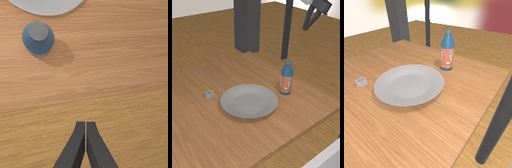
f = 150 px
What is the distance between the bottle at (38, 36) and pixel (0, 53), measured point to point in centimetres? Close to 20.2 cm.
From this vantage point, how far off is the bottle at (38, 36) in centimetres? 24.3 cm, roughly.
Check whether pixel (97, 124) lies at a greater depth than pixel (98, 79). yes
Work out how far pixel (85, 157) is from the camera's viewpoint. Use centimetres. 145.8 cm from the camera.
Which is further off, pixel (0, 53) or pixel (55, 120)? Pixel (55, 120) is the farther one.
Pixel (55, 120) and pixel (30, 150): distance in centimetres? Looks like 32.3 cm.
